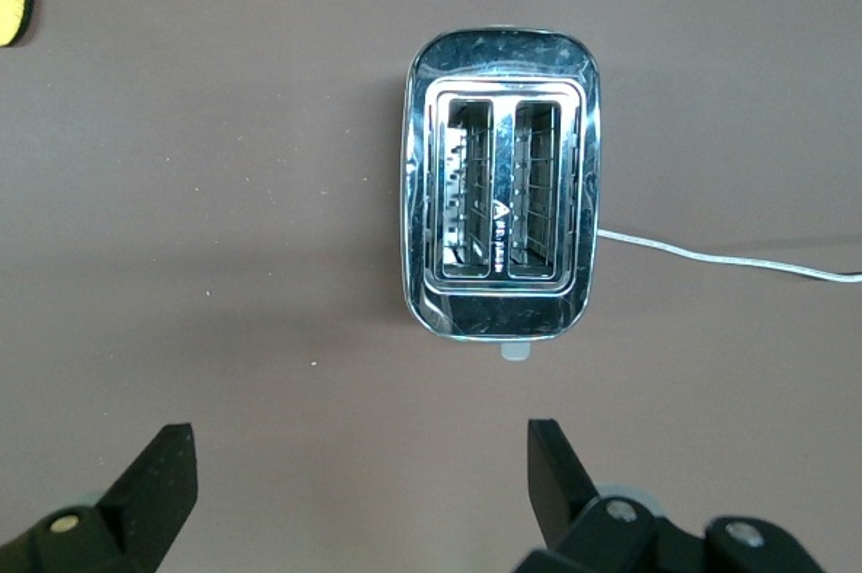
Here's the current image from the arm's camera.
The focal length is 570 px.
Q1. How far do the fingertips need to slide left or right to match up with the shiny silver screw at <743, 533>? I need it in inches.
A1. 2.7 inches right.

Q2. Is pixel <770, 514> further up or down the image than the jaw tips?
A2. Down.

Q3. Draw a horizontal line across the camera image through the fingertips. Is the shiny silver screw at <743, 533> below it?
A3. Yes.

